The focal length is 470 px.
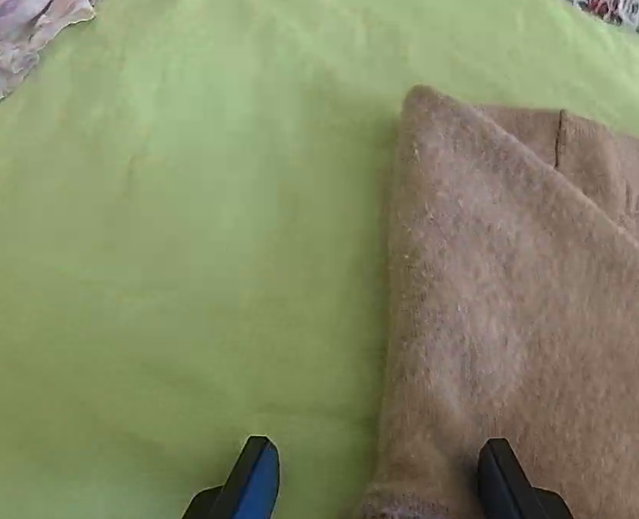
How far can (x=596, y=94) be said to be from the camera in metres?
0.25

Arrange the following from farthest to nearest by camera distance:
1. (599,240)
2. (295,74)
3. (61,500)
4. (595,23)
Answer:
(595,23) → (295,74) → (599,240) → (61,500)

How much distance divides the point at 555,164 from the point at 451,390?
122 mm

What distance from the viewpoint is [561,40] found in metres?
0.26

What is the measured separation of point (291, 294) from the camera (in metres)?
0.16

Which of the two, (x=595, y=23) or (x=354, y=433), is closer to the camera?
(x=354, y=433)

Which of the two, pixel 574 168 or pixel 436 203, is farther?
pixel 574 168

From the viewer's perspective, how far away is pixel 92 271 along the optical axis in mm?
157

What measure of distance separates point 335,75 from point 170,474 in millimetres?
192

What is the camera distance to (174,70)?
0.721 ft

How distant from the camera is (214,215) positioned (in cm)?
17.7

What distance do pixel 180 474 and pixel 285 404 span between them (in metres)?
0.04

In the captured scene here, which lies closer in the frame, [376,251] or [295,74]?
[376,251]

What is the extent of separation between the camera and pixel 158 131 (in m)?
0.20

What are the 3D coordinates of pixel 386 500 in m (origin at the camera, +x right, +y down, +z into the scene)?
(0.015, 0.057, 0.101)

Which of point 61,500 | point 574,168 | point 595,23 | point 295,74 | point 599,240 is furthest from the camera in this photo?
point 595,23

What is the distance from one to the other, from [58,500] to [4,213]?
0.12 meters

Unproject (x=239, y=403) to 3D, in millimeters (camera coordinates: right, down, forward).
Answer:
(-25, 42, 136)

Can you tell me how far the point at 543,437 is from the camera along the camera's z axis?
118mm

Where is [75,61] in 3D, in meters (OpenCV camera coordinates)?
(-0.138, -0.114, 0.224)

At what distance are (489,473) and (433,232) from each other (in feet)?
0.27

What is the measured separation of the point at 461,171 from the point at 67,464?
0.548ft

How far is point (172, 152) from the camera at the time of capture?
0.629 feet
